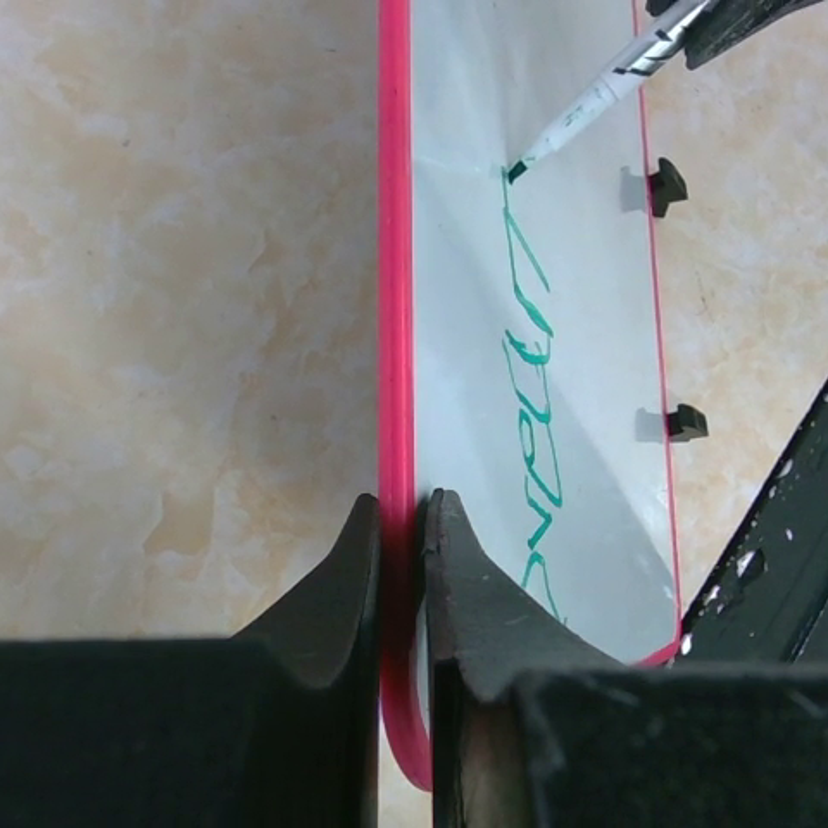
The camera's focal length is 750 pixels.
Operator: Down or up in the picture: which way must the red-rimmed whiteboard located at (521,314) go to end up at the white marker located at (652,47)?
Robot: up
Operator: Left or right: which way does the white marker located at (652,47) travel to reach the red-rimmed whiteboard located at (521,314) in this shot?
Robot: left
